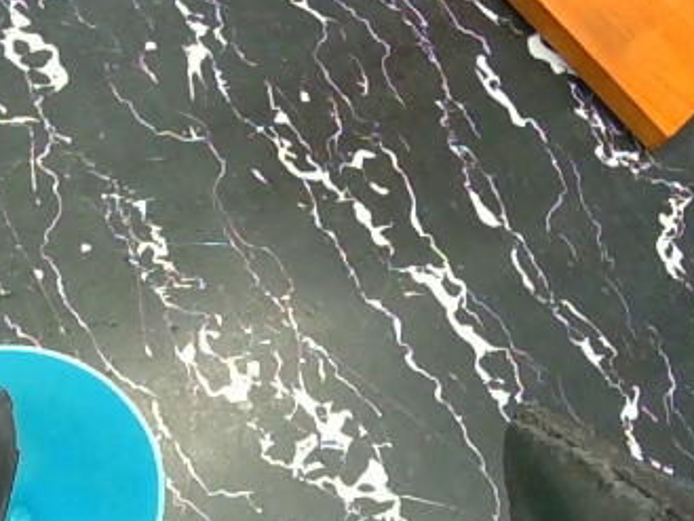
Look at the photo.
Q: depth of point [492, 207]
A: 495mm
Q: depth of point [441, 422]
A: 436mm
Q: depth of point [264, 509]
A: 389mm
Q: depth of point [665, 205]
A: 538mm
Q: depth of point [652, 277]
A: 515mm
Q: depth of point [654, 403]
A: 484mm
